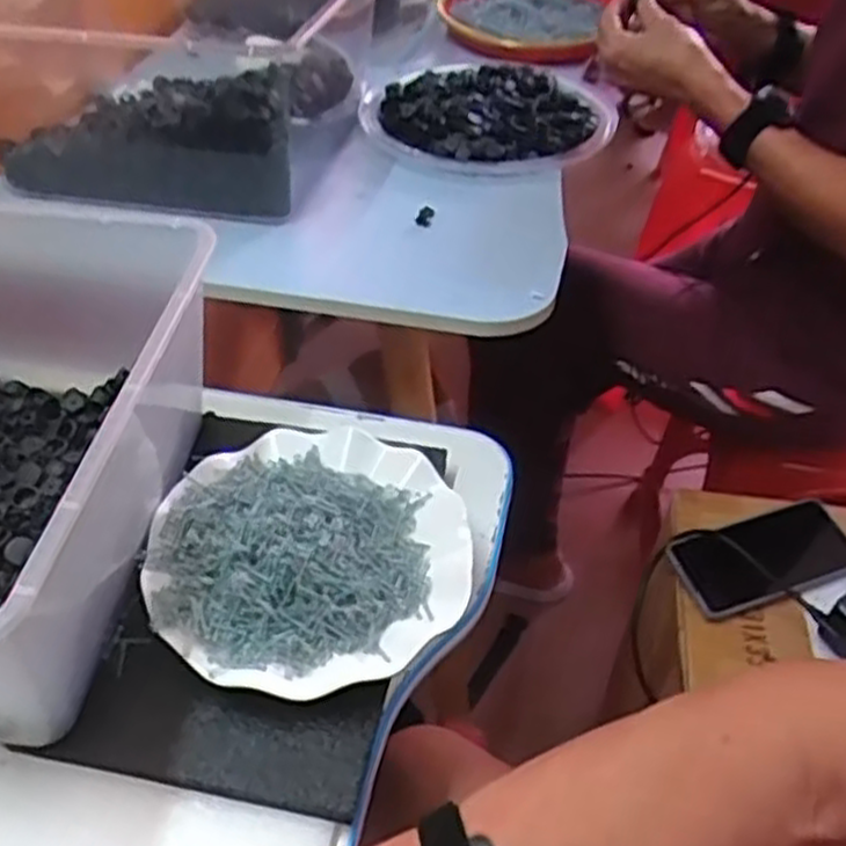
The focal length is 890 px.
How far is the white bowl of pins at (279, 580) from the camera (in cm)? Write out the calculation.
Endpoints: (142, 565), (473, 563)
Physical size ~ 19.3 cm
Apparent size = sqrt((473 - 142)**2 + (565 - 563)**2) = 331 px
Depth = focal length * physical size / apparent size = 890 * 19.3 / 331 = 51.9 cm
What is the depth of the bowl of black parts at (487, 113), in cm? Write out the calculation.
Endpoints: (359, 121), (617, 121)
Physical size ~ 24.7 cm
Apparent size = 617 - 359 = 258 px
Depth = focal length * physical size / apparent size = 890 * 24.7 / 258 = 85.2 cm
